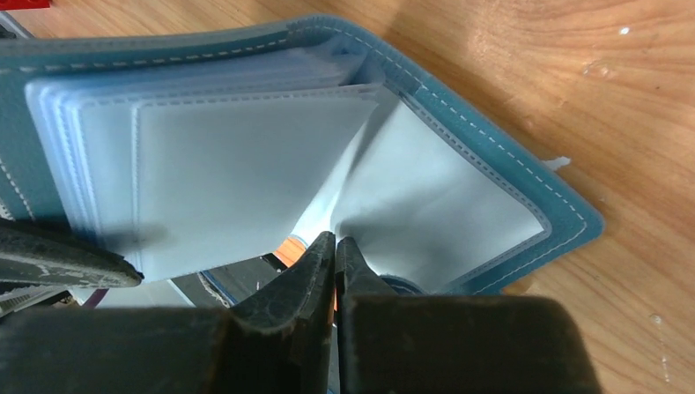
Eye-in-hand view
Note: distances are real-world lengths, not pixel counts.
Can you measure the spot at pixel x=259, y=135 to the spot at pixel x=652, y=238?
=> 9.7 cm
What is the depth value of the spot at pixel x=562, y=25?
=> 8.3 cm
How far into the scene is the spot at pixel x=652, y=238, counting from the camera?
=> 8.9 cm
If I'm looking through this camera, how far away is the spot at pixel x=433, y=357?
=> 3.1 cm
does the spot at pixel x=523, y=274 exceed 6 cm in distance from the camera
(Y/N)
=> Y
